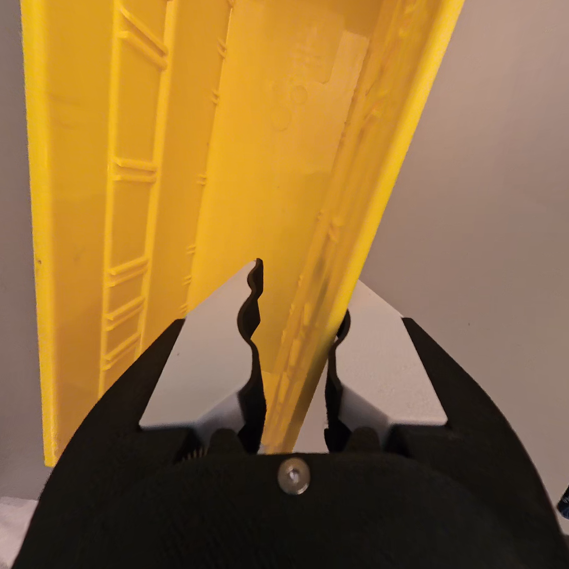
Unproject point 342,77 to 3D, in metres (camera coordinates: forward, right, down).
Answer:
(0.152, 0.033, -0.116)

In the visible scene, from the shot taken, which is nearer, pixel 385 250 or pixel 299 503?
pixel 299 503

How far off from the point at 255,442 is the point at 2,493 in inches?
12.51

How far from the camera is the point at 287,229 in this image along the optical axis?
18.3 cm

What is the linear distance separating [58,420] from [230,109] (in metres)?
0.180

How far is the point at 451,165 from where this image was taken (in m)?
0.164

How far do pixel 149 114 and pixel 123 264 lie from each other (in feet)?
0.218

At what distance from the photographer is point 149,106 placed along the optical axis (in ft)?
0.386

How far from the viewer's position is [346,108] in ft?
0.509

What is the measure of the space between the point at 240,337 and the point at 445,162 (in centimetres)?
16.5

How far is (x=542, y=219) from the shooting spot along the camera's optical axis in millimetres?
168

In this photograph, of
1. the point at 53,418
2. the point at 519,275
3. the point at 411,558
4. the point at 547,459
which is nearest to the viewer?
the point at 411,558

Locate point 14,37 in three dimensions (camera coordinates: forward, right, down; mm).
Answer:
(167, -155, -143)

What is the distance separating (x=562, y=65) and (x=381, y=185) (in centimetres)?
16.7

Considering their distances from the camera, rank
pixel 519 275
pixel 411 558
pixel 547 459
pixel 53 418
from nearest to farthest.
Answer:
pixel 411 558
pixel 53 418
pixel 519 275
pixel 547 459

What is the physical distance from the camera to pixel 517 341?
196 millimetres

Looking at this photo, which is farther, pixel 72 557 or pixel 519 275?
pixel 519 275

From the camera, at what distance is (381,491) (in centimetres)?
4.7

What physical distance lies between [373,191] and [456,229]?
0.428ft

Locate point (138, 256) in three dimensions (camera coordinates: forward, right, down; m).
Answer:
(0.140, -0.072, -0.014)

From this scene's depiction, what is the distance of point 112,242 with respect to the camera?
0.122 metres

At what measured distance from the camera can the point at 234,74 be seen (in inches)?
6.20

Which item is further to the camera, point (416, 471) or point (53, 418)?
point (53, 418)
